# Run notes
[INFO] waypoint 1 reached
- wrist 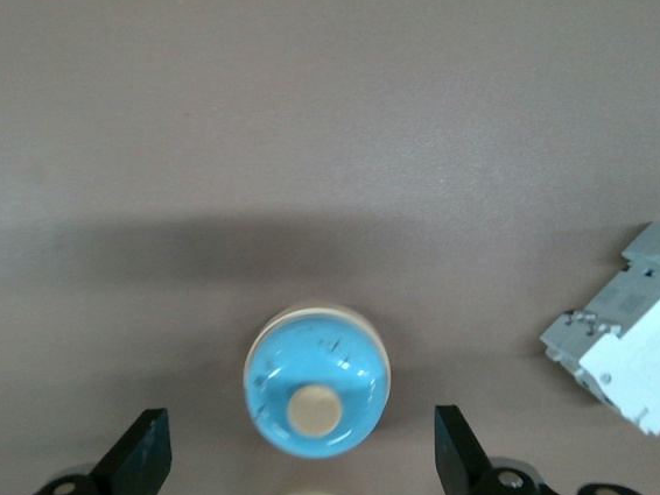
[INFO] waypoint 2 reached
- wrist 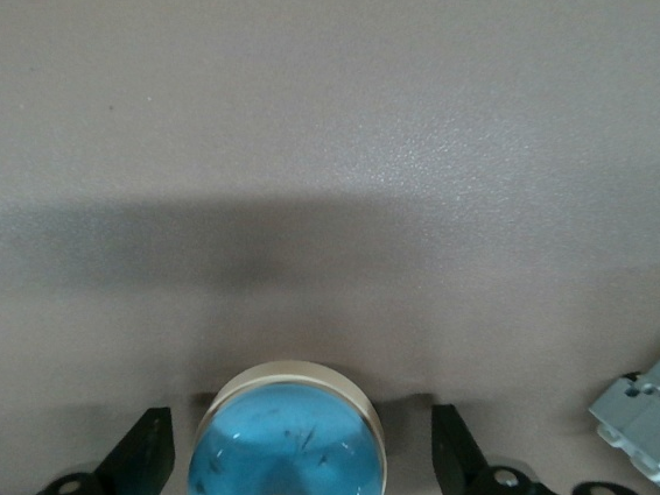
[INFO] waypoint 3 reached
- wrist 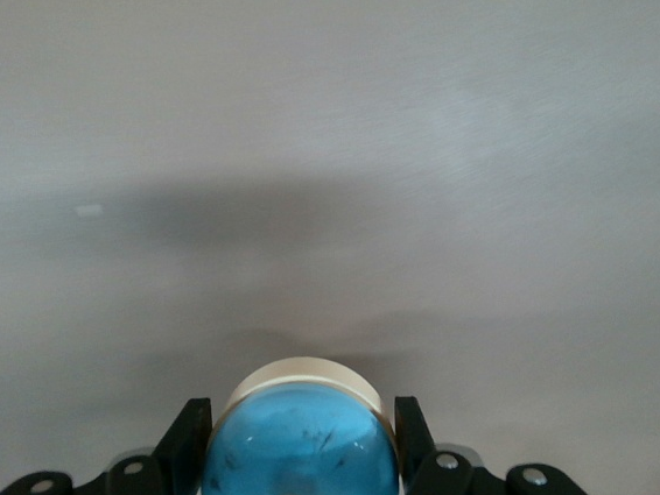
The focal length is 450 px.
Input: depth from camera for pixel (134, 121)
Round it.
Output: 19 cm
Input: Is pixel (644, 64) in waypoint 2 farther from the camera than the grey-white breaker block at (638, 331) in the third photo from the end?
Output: No
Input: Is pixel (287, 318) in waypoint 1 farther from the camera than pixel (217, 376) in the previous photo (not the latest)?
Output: Yes
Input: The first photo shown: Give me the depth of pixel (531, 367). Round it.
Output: 20 cm
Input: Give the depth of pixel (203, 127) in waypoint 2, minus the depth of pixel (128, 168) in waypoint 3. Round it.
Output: -5 cm
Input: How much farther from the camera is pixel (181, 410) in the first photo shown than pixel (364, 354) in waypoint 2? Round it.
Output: 6 cm
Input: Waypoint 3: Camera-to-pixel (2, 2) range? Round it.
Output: 18 cm
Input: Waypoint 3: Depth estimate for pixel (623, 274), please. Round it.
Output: 19 cm
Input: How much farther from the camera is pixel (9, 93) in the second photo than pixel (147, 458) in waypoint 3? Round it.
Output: 3 cm
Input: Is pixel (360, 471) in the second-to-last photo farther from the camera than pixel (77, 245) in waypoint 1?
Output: No
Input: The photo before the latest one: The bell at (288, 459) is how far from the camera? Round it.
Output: 12 cm
